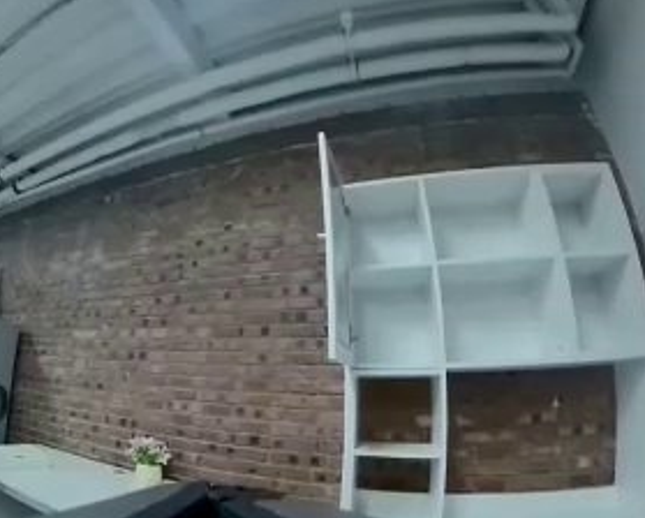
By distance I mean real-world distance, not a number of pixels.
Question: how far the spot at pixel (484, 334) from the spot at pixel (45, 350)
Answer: Just about 7.7 feet.

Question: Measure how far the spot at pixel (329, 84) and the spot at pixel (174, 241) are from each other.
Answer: They're about 3.6 feet apart.

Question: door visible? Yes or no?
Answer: yes

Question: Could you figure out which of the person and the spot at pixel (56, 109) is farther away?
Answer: I can't spot any person.

